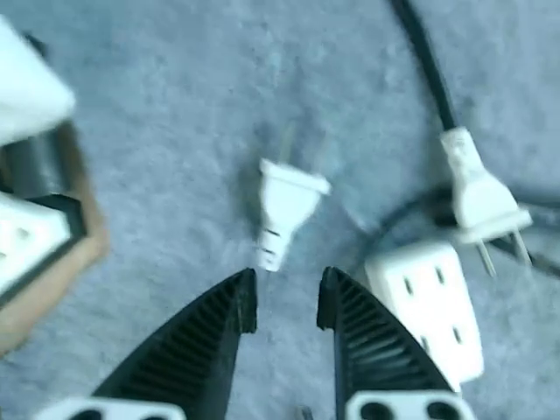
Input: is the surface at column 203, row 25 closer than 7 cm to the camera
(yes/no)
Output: no
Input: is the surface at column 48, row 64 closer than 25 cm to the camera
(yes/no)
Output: yes
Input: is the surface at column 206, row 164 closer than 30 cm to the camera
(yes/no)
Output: yes
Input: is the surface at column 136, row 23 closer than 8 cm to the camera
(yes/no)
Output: no
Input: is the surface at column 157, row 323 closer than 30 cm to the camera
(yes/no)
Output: yes
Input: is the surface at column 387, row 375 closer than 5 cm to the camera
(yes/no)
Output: no
